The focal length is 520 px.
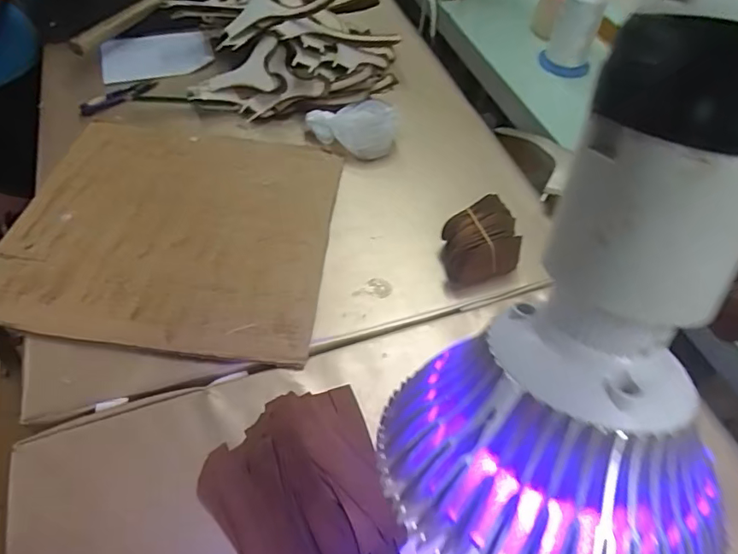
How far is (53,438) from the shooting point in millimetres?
396

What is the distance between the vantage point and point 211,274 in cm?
49.1

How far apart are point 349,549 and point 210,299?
242mm

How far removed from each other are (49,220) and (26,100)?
39.1 cm

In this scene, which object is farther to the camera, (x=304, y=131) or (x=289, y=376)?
(x=304, y=131)

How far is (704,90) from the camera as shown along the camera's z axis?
88 mm

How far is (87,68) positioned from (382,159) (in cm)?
40.6

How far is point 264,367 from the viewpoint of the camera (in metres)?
0.439

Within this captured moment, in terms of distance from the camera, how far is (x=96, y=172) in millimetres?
558

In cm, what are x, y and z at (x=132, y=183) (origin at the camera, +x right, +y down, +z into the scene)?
(-24.7, -9.7, 55.4)

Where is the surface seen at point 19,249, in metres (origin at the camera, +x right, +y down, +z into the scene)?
(-0.320, -0.025, 0.489)

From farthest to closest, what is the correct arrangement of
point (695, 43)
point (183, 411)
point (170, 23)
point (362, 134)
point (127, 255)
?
point (170, 23) > point (362, 134) > point (127, 255) > point (183, 411) > point (695, 43)

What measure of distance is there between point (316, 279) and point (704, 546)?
0.400m

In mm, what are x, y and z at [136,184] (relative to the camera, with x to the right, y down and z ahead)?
(-243, -96, 554)

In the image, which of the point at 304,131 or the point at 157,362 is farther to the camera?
the point at 304,131

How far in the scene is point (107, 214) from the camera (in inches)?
20.90

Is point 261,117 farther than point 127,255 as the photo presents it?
Yes

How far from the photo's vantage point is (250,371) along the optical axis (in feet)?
1.441

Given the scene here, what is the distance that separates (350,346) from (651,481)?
1.173 ft

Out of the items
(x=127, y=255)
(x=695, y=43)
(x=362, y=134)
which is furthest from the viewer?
(x=362, y=134)

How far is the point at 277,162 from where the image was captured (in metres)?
0.587

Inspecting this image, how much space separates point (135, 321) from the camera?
45.5 cm
